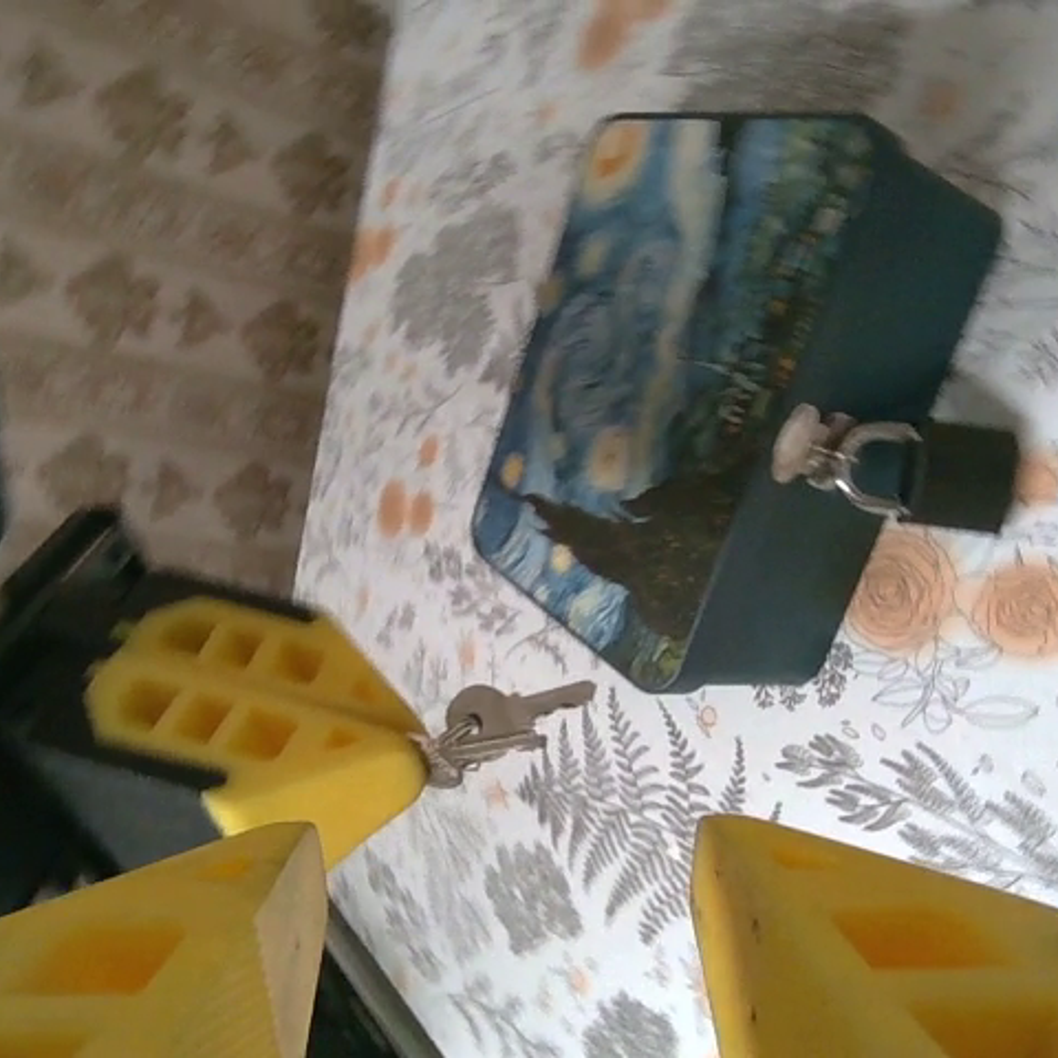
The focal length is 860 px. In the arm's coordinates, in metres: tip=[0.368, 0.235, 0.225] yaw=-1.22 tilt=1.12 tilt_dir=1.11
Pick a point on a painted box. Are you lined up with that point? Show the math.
Painted box: pixel (691, 375)
Spot straight below the gripper: right of the picture
Gap right in the picture ≈ -0.081 m
Gap up in the picture ≈ 0.124 m
Picture right, in the arm's axes = (cos(yaw), sin(yaw)) = (cos(-1.22), sin(-1.22)) = (0.344, -0.939)
Picture up, in the arm's axes = (-sin(yaw), cos(yaw)) = (0.939, 0.344)
Move = gap right · picture right + gap up · picture up = -0.081 · (0.344, -0.939) + 0.124 · (0.939, 0.344) = (0.089, 0.119) m
New position = tip + move = (0.368, 0.235) + (0.089, 0.119) = (0.457, 0.354) m
Length of the move = √(0.089² + 0.119²) = 0.149 m
Lined up (within 0.02 m)? 0.149 ≥ 0.02, so no
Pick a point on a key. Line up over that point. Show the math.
Key: pixel (497, 715)
Spot straight below the gripper: right of the picture
Gap right in the picture ≈ -0.067 m
Gap up in the picture ≈ 0.021 m
Picture right, in the arm's axes = (cos(yaw), sin(yaw)) = (cos(-1.22), sin(-1.22)) = (0.344, -0.939)
Picture up, in the arm's axes = (-sin(yaw), cos(yaw)) = (0.939, 0.344)
Move = gap right · picture right + gap up · picture up = -0.067 · (0.344, -0.939) + 0.021 · (0.939, 0.344) = (-0.003, 0.070) m
New position = tip + move = (0.368, 0.235) + (-0.003, 0.070) = (0.365, 0.305) m
Length of the move = √((-0.003)² + 0.070²) = 0.070 m
Lined up to begin with (within 0.02 m)? 0.070 ≥ 0.02, so no
